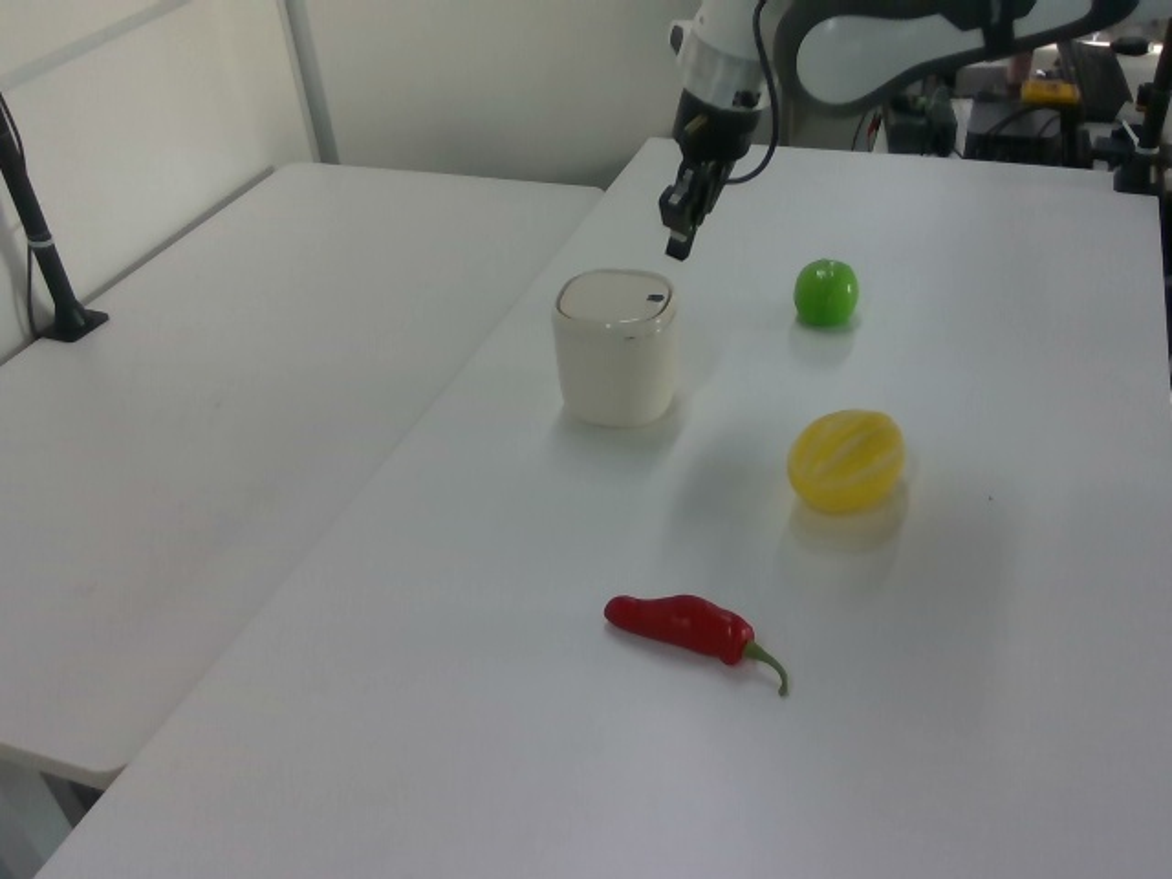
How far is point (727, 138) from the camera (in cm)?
100.2
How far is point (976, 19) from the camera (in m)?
0.803
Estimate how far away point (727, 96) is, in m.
0.967
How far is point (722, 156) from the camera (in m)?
1.015
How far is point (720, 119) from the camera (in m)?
0.989
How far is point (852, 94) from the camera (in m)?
0.847
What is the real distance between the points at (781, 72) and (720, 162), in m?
0.155
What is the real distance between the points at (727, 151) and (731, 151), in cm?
0.4
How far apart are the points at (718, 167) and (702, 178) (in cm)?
3.6
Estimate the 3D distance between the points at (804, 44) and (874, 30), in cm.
5.1
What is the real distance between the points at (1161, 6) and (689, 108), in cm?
37.7
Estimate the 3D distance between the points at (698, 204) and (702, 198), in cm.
1.4
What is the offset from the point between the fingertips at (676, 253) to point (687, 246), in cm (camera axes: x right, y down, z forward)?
0.9, -0.4, -2.0
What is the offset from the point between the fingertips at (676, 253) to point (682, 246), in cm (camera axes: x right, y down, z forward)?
0.3, -0.3, -2.5
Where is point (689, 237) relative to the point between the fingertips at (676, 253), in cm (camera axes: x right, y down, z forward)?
1.0, -1.2, -2.7
